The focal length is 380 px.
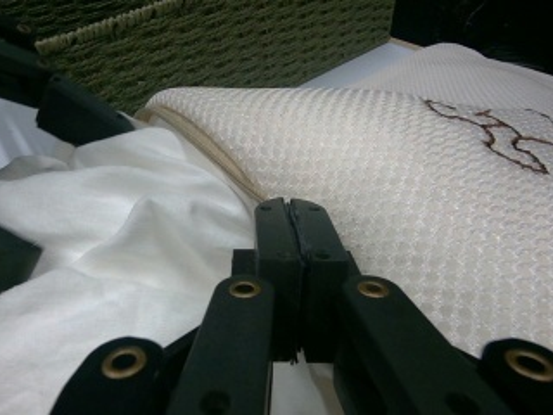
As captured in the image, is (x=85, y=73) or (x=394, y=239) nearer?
(x=394, y=239)

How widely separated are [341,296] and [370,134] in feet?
0.357

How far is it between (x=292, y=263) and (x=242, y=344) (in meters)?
0.025

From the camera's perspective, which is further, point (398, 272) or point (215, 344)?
point (398, 272)

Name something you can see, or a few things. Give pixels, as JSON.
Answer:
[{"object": "mesh", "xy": [424, 173]}]

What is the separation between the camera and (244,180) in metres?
0.140

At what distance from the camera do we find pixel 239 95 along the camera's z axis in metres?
0.175

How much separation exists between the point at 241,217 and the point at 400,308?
7.6 centimetres

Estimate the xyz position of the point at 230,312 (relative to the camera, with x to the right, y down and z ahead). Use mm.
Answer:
(-8, 18, 65)

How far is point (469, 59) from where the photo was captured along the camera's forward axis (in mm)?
388

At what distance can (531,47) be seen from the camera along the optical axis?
163.1 cm

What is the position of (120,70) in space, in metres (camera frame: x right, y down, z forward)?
(-0.114, -0.100, 0.265)

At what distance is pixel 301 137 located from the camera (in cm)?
15.8

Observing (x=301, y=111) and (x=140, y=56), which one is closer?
(x=301, y=111)

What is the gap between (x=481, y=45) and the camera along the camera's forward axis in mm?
1677

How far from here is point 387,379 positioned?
54mm

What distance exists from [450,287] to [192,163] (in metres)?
0.102

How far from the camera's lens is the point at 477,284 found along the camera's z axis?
0.114 metres
